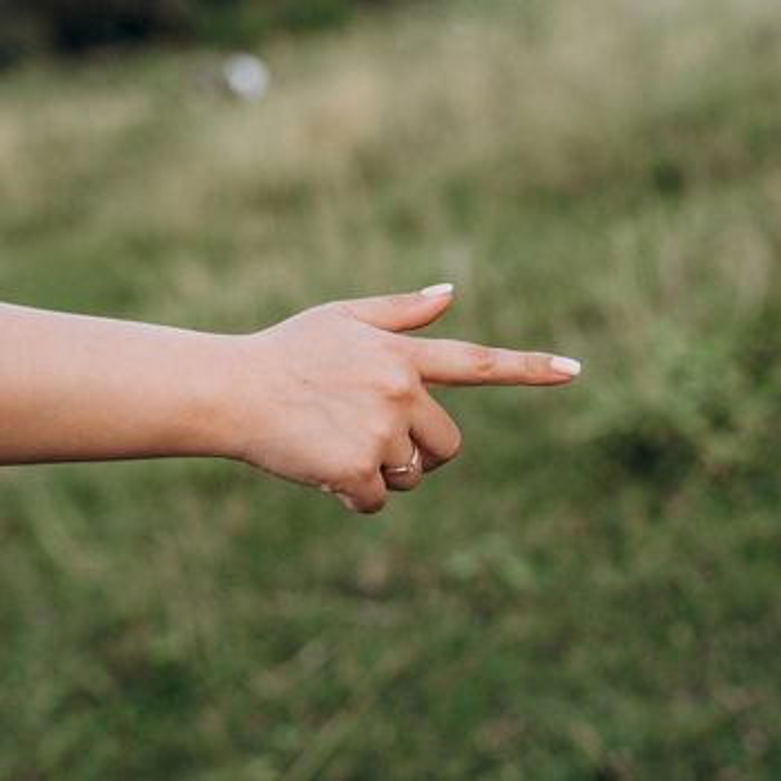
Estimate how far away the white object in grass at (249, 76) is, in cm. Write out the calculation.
Opposite edges: (223, 75), (270, 75)
True size ≈ 12.7 cm
Size in the image = 270 - 223 = 47 px
Focal length ≈ 1910 px
Distance from the camera = focal length * true size / size in the image = 1910 * 12.7 / 47 = 516.1 cm
